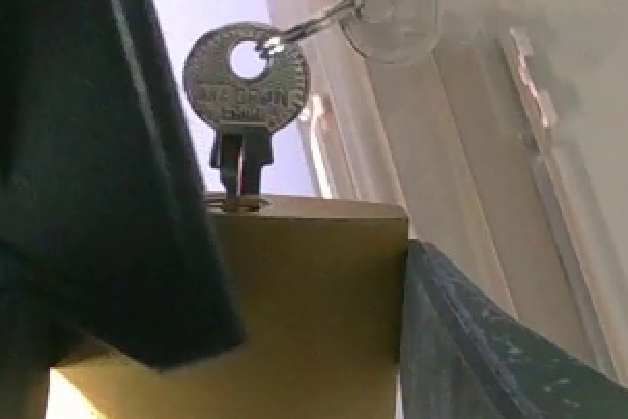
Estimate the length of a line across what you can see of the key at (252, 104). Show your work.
Real size ≈ 1.8 cm
Edge pixels: (205, 122), (308, 84)
Size in pixels = √((308 - 205)² + (122 - 84)²) = 110 px
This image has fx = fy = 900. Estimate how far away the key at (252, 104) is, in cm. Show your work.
Depth = focal length · real size / size in pixels = 900 · 1.8 / 110 = 14.7 cm
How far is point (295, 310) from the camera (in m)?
0.138
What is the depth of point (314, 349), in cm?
14.0
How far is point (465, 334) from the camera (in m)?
0.099
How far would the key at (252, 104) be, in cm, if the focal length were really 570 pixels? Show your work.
Depth = focal length · real size / size in pixels = 570 · 1.8 / 110 = 9.3 cm
